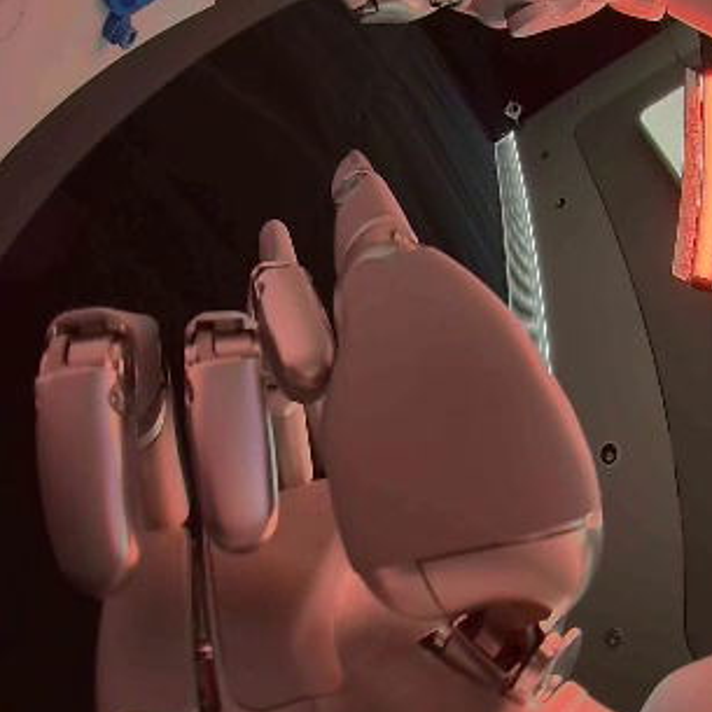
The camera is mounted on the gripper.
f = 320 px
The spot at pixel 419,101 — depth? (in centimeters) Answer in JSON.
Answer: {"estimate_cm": 154.3}
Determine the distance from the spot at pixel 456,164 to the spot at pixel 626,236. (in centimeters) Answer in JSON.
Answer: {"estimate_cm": 111.7}
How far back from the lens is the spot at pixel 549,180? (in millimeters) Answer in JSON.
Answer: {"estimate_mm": 1952}
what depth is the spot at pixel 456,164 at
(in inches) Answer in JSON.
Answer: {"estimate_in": 67.9}
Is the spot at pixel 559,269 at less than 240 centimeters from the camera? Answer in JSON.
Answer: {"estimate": true}
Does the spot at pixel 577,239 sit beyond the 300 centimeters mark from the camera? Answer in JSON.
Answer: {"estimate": false}
